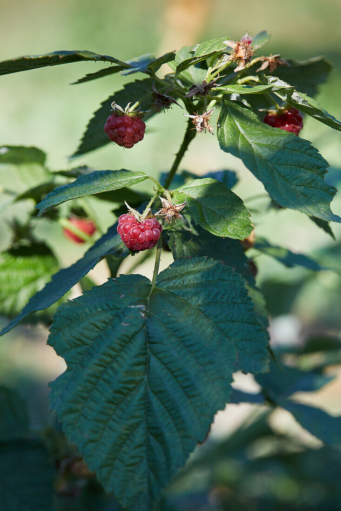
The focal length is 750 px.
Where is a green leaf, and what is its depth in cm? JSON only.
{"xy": [90, 187], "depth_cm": 30.6}
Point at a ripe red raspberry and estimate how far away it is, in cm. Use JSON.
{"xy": [138, 232], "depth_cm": 30.8}
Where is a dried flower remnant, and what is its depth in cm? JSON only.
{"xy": [241, 51], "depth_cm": 30.3}
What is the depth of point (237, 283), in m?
0.301
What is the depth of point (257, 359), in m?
0.284
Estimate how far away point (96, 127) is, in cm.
36.5
